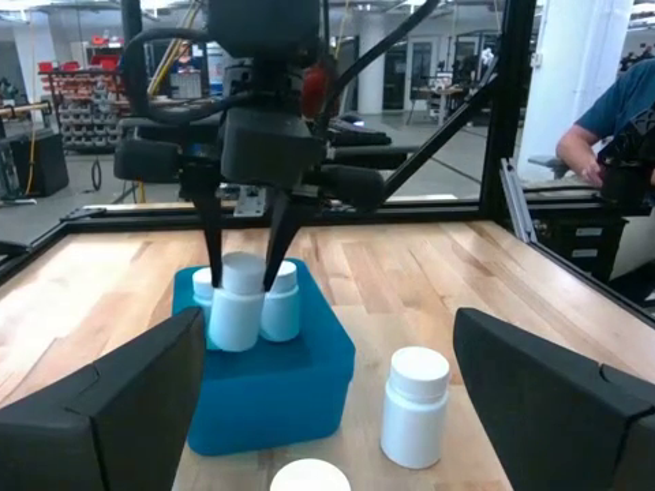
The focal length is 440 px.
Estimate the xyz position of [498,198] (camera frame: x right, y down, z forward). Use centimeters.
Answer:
(30.0, -8.3, 80.6)

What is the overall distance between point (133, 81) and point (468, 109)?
62.4cm

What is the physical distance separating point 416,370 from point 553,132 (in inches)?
151.26

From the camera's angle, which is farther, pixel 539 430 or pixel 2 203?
pixel 2 203

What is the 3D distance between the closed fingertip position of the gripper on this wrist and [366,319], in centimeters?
38.8

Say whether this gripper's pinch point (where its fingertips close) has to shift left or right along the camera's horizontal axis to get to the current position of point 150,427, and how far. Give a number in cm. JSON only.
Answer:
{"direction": "left", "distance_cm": 3.1}

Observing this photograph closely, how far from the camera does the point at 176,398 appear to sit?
8.3cm

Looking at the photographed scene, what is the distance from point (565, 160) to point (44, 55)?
4649 mm

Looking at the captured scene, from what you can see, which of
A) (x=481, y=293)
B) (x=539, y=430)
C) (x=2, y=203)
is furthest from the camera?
(x=2, y=203)

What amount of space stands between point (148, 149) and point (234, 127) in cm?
7.1

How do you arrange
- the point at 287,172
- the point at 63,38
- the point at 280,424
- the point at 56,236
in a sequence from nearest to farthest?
the point at 287,172 → the point at 280,424 → the point at 56,236 → the point at 63,38

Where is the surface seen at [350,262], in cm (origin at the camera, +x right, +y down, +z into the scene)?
(3.1, 2.4, 63.5)

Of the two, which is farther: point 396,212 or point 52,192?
point 52,192

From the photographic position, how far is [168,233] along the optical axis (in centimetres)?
73.5

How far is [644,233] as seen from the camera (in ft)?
4.204

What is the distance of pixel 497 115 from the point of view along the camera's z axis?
772 millimetres

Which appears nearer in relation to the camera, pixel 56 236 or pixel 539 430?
pixel 539 430

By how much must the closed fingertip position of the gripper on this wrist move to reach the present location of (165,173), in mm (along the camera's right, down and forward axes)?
(-109, -68, 176)

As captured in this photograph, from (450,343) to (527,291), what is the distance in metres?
0.164

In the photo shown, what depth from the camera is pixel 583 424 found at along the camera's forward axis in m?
0.069

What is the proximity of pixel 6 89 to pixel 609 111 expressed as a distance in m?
4.757

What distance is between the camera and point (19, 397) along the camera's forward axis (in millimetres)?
354

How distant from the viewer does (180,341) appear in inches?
3.36

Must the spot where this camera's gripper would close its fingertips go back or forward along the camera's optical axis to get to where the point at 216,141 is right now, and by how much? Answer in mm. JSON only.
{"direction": "forward", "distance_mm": 181}

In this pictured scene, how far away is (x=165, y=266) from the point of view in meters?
0.610

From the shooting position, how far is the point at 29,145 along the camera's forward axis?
342.3cm

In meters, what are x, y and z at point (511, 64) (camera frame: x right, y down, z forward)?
(0.296, -0.294, 0.742)
